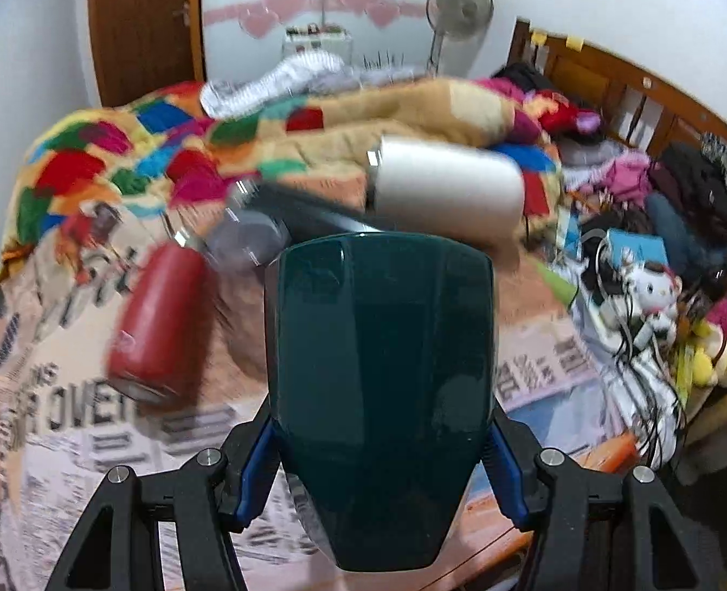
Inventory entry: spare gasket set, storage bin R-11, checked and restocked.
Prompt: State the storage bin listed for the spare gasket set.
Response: Bin R-11

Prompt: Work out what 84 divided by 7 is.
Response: 12

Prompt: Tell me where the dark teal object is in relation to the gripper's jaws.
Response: The dark teal object is between the two jaws of the gripper.

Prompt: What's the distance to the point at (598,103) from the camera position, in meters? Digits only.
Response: 0.878

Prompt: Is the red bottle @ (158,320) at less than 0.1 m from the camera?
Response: no

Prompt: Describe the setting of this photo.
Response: It is a cluttered bedroom with a wooden headboard and a colourful blanket.

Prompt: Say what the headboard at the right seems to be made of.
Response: It seems to be made of brown wood.

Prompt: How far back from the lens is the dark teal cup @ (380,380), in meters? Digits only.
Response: 0.073

